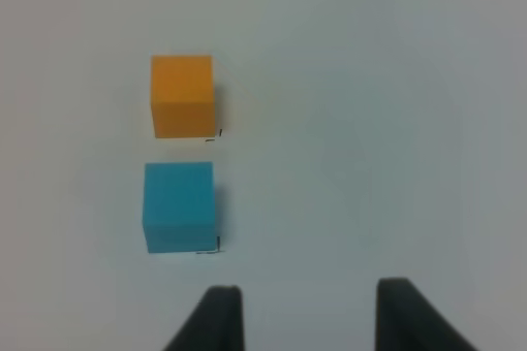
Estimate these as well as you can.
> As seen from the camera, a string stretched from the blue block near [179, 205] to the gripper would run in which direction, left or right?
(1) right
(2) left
(1)
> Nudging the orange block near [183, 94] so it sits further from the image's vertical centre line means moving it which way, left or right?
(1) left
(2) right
(1)
